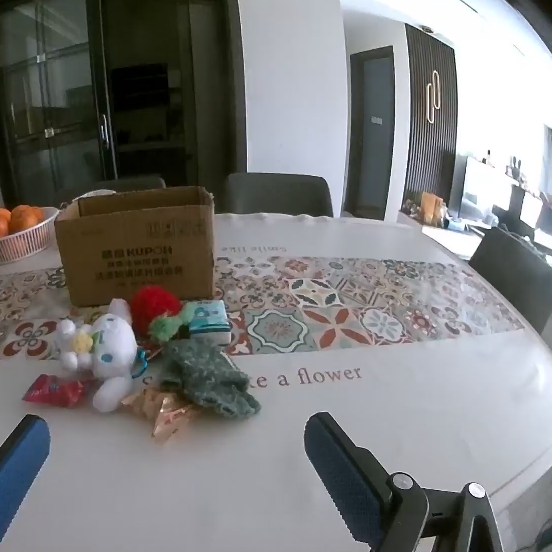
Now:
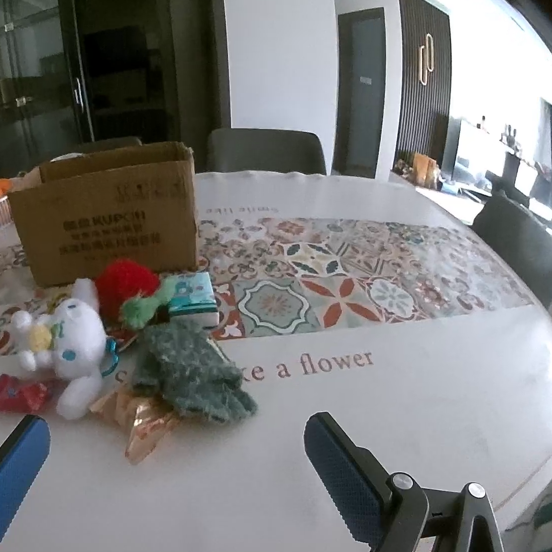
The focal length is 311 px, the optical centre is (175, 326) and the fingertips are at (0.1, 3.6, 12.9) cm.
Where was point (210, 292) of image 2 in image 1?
[224, 316]
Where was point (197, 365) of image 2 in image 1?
[213, 369]
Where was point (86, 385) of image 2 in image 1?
[119, 384]
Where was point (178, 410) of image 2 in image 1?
[197, 401]
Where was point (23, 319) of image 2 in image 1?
[68, 327]
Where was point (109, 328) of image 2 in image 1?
[139, 341]
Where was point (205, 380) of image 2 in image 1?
[219, 381]
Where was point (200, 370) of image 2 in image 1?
[215, 373]
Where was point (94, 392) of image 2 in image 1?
[125, 390]
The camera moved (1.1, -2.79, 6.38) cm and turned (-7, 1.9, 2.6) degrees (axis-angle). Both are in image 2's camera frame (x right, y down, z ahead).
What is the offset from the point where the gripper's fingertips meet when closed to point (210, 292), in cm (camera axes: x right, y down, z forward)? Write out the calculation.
In image 1: (224, 316)
Lens distortion: small
Corrected for the turn = (224, 316) rotated by (7, -1.9, -2.6) degrees = (213, 276)
Shift in y = 276 - 292 = -16 px
Pixels from centre = 276 - 326 = -50 px
Depth = (focal length * move down - pixels from centre * move ahead) / shift = (311 * (-2.79) - (-50) * 6.38) / (-16) = (-867.69 - (-319)) / (-16) = -548.69 / (-16) = 34.3 cm
Right of the camera = (x - centre x) * depth / focal length = (210 - 175) * 34.3 / 311 = 3.9 cm
Down from the camera = (y - centre y) * depth / focal length = (292 - 326) * 34.3 / 311 = -3.7 cm
From the fingertips = (right, down, depth) - fingertips = (3.9, -3.7, 34.3) - (0.1, 3.6, 12.9) = (3.8, -7.3, 21.4) cm
Between the fingers? no
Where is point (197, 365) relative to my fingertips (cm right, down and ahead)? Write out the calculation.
In image 1: (213, 369)
Lens distortion: small
Corrected for the turn = (213, 369) rotated by (7, -1.9, -2.6) degrees = (203, 329)
Shift in y = 329 - 365 = -36 px
Pixels from centre = 329 - 326 = 3 px
Depth = (focal length * move down - pixels from centre * move ahead) / shift = (311 * (-2.79) - 3 * 6.38) / (-36) = (-867.69 - 19.14) / (-36) = -886.83 / (-36) = 24.6 cm
Right of the camera = (x - centre x) * depth / focal length = (197 - 175) * 24.6 / 311 = 1.7 cm
Down from the camera = (y - centre y) * depth / focal length = (365 - 326) * 24.6 / 311 = 3.1 cm
From the fingertips = (right, down, depth) - fingertips = (1.7, 3.1, 24.6) - (0.1, 3.6, 12.9) = (1.6, -0.5, 11.7) cm
Between the fingers? no
